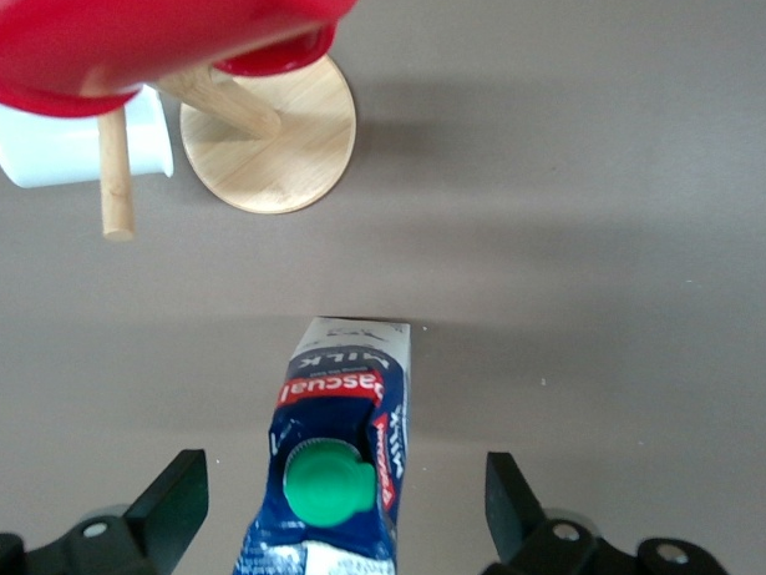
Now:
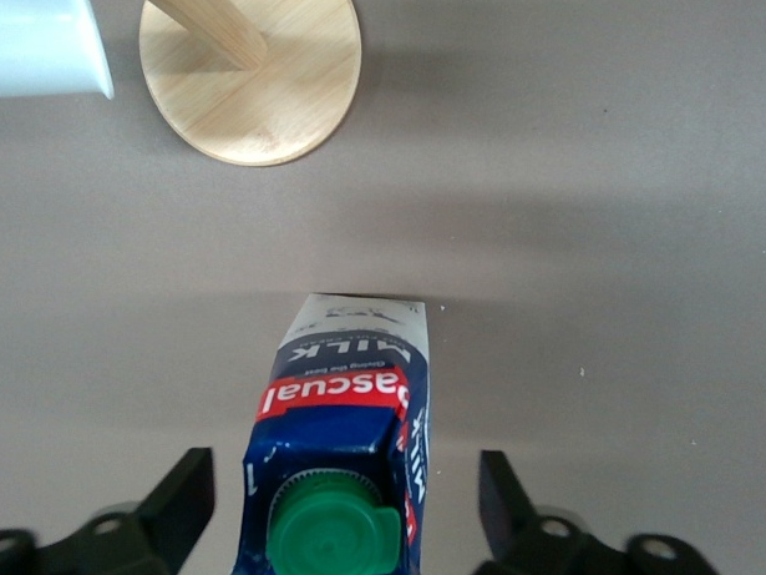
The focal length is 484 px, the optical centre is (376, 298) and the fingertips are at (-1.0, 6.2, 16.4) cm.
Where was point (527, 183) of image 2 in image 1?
[492, 226]
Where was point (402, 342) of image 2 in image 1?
[383, 354]
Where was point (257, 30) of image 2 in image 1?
[272, 109]
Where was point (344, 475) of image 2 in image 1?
[336, 442]
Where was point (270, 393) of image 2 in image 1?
[286, 389]
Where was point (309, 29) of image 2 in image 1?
[314, 107]
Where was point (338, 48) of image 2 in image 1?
[337, 121]
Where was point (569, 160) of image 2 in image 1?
[526, 207]
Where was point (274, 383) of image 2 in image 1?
[288, 382]
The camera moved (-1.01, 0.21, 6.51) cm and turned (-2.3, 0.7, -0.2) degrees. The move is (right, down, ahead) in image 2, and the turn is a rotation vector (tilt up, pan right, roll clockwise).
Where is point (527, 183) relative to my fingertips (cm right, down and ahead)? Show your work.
Match in image 1: (492, 226)
Lens distortion: small
Corrected for the turn = (492, 226) rotated by (2.3, -0.7, 0.2) degrees = (487, 207)
Parallax in x = 487 − 527 = -40 px
Pixels from centre = 487 − 376 = 111 px
Depth = (focal length × move right − pixels from centre × move ahead) ÷ parallax = (484 × (-1.01) − 111 × 6.51) ÷ (-40) = (-488.84 − 722.61) ÷ (-40) = -1211.45 ÷ (-40) = 30.3 cm
Right of the camera = (x − centre x) × depth ÷ focal length = (527 − 376) × 30.3 ÷ 484 = 9.5 cm
Down from the camera = (y − centre y) × depth ÷ focal length = (183 − 298) × 30.3 ÷ 484 = -7.2 cm
From the fingertips = (right, down, depth) − fingertips = (9.5, -7.2, 30.3) − (-1.0, 6.2, 16.4) = (10.5, -13.4, 13.9) cm
Between the fingers? no
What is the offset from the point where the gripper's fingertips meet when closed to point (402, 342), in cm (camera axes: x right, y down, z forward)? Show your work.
Match in image 1: (383, 354)
Lens distortion: small
Corrected for the turn = (383, 354) rotated by (2.3, -0.7, 0.2) degrees = (377, 334)
Parallax in x = 377 − 402 = -25 px
Pixels from centre = 377 − 376 = 1 px
Depth = (focal length × move right − pixels from centre × move ahead) ÷ parallax = (484 × (-1.01) − 1 × 6.51) ÷ (-25) = (-488.84 − 6.51) ÷ (-25) = -495.35 ÷ (-25) = 19.8 cm
Right of the camera = (x − centre x) × depth ÷ focal length = (402 − 376) × 19.8 ÷ 484 = 1.1 cm
Down from the camera = (y − centre y) × depth ÷ focal length = (342 − 298) × 19.8 ÷ 484 = 1.8 cm
From the fingertips = (right, down, depth) − fingertips = (1.1, 1.8, 19.8) − (-1.0, 6.2, 16.4) = (2.1, -4.4, 3.4) cm
Between the fingers? no
